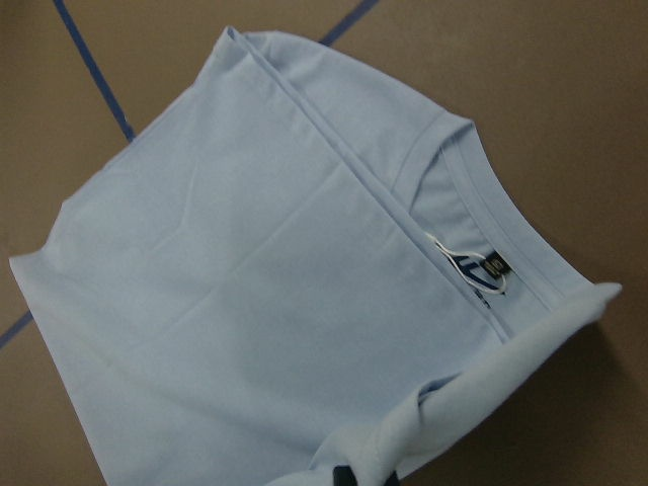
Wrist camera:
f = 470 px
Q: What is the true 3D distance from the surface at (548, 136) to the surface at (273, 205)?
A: 19.1 cm
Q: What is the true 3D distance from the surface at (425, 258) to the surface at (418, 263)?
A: 0.6 cm
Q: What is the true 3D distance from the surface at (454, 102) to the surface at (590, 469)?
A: 23.2 cm
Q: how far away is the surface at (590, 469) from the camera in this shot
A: 25.4 cm
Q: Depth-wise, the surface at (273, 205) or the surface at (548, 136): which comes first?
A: the surface at (548, 136)
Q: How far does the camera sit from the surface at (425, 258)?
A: 30.3 cm
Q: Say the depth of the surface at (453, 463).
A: 28.1 cm
